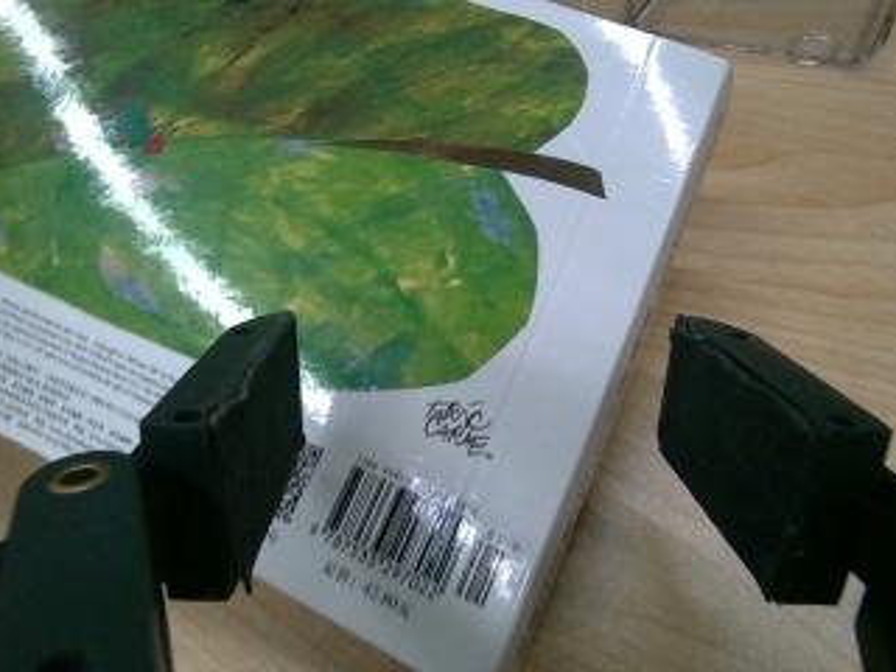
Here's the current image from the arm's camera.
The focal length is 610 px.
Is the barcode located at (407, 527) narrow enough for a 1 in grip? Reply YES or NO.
YES

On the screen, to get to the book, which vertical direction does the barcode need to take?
up

